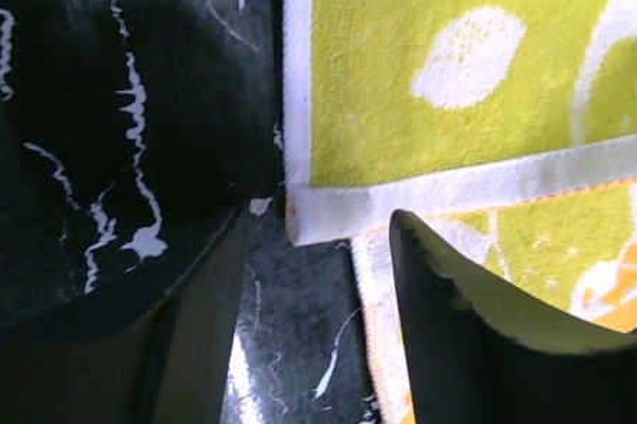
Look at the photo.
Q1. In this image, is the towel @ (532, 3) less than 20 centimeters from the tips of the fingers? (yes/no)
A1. yes

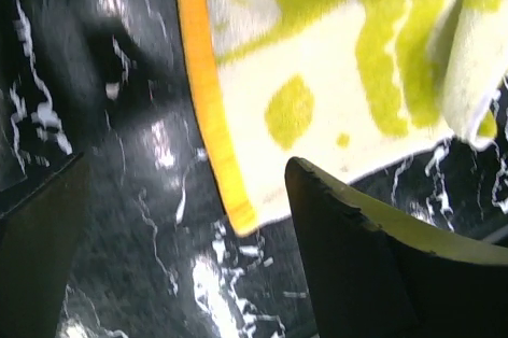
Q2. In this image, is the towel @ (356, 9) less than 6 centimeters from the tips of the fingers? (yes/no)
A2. no

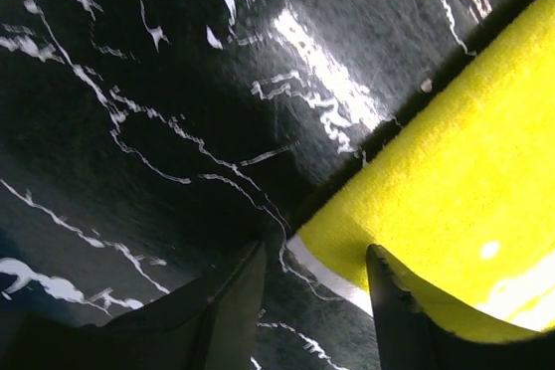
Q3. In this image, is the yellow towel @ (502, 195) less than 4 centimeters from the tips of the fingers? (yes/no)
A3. no

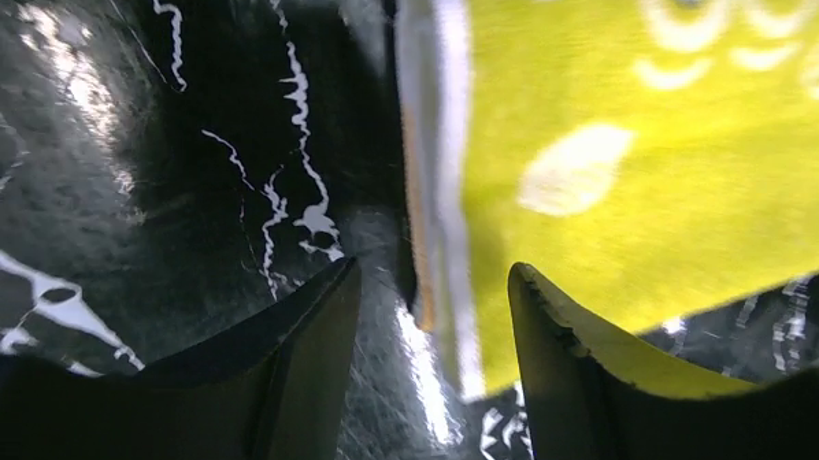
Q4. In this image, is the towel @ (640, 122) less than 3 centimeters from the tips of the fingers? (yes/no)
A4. no

